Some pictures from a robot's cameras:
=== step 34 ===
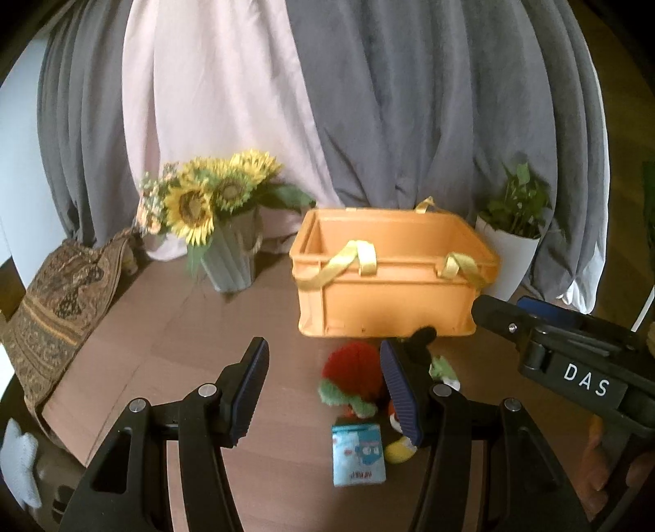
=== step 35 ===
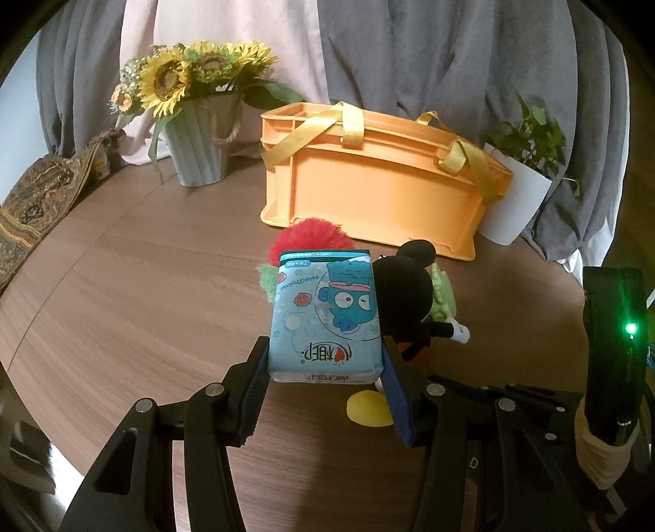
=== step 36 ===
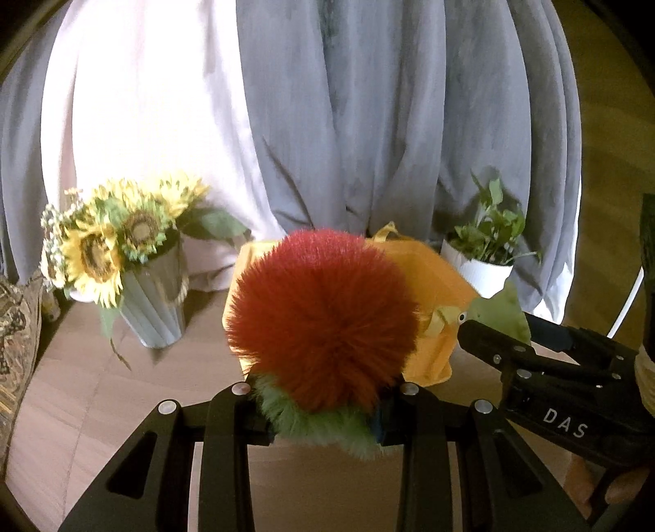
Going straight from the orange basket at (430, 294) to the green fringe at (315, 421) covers 0.327 m.
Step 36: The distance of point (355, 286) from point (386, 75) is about 0.438 m.
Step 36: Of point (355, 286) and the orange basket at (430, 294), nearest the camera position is point (355, 286).
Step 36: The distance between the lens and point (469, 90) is 0.304 m.
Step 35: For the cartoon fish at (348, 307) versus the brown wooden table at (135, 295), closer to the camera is the cartoon fish.
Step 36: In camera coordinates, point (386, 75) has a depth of 0.321 m.
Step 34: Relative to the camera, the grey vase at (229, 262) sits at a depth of 0.440 m.
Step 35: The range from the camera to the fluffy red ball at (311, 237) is 0.191 m.
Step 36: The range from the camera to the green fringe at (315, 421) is 0.070 m.
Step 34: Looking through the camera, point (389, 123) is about 0.409 m away.
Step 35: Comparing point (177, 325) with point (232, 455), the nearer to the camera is point (232, 455).
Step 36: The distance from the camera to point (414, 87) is 0.287 m.
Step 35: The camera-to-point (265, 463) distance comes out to 0.130 m.
